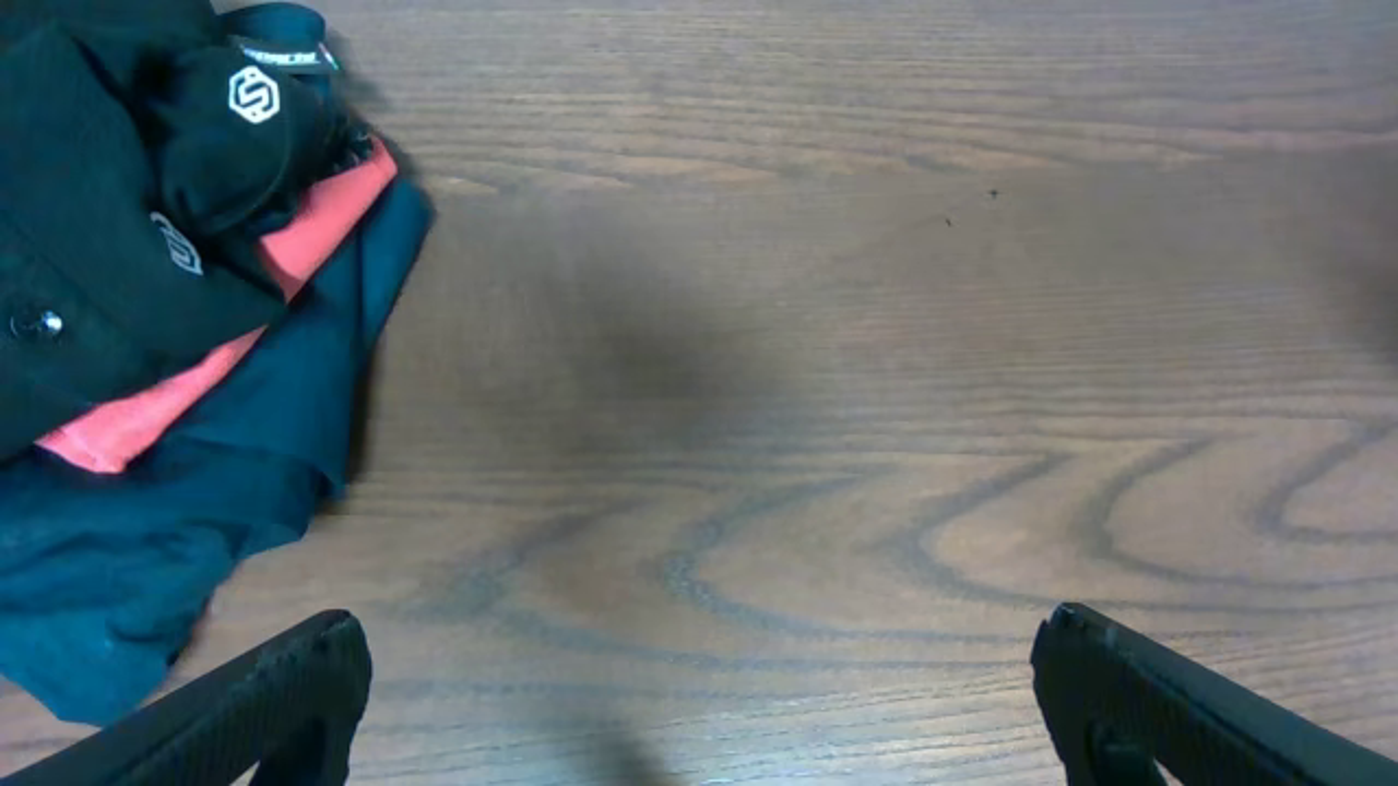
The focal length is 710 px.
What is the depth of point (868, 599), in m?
0.327
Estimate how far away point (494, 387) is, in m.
0.351
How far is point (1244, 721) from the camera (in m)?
0.062
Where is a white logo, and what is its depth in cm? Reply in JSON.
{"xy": [254, 99], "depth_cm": 26.7}
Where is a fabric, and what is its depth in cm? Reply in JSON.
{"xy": [119, 429], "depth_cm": 25.2}
